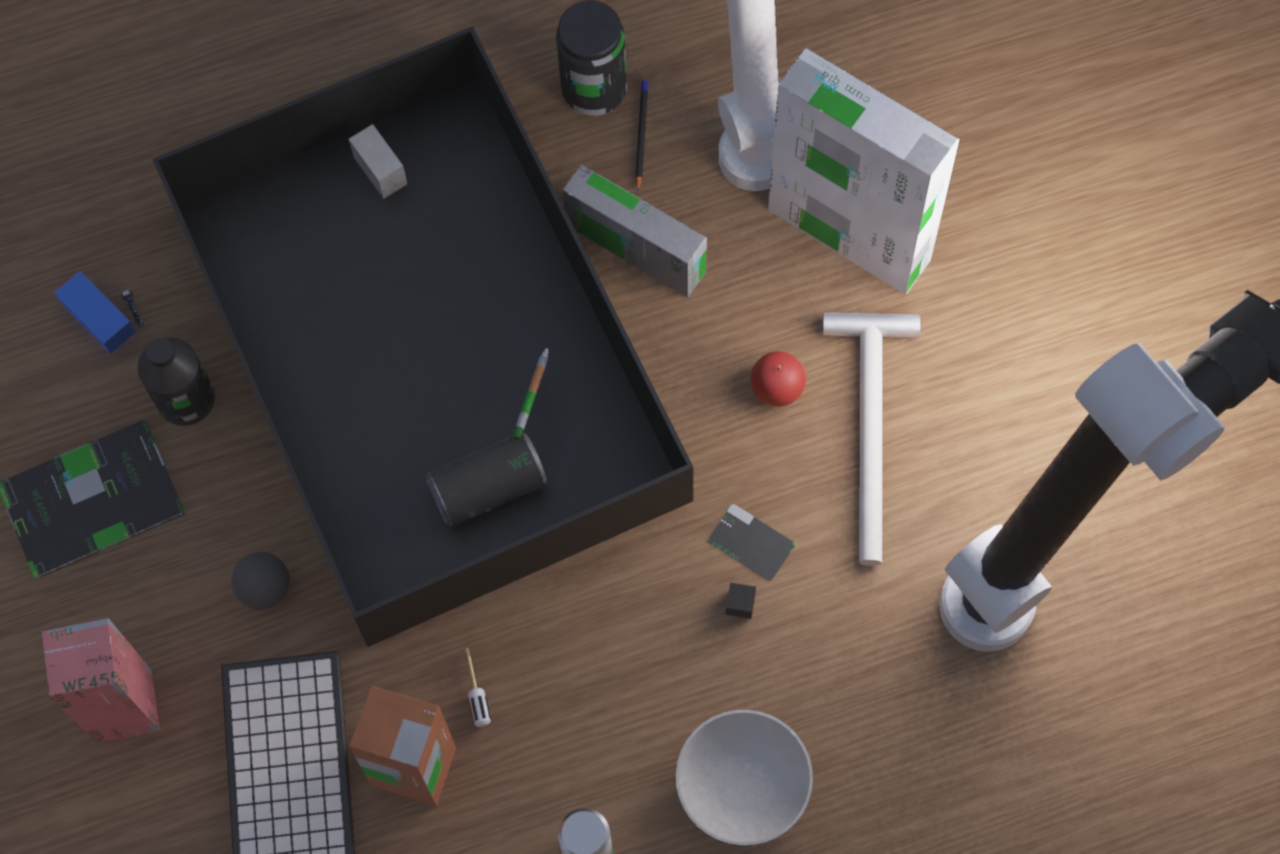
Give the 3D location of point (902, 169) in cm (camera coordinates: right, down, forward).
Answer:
(27.7, -27.2, 256.8)

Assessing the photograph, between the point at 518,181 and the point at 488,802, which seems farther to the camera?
the point at 518,181

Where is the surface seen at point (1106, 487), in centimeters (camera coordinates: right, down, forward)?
(45.5, 5.9, 237.3)

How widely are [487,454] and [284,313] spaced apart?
12.65 inches

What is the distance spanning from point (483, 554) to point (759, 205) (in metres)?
0.535

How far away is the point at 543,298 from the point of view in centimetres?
283.9

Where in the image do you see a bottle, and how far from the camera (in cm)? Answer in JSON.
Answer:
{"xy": [176, 381], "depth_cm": 269.3}

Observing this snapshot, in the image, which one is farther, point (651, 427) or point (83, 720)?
point (651, 427)

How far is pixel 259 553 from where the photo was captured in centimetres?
268.8

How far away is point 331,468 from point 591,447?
0.297m

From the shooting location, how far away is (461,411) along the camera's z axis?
9.163 ft

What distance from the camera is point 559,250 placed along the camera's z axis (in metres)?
2.860

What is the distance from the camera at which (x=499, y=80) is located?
2.807 metres

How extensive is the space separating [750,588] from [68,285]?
2.843 feet

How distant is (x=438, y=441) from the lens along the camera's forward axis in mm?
2781

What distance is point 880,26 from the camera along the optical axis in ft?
9.705

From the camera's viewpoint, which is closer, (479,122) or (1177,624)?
(1177,624)

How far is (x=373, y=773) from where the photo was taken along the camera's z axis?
2.568 metres
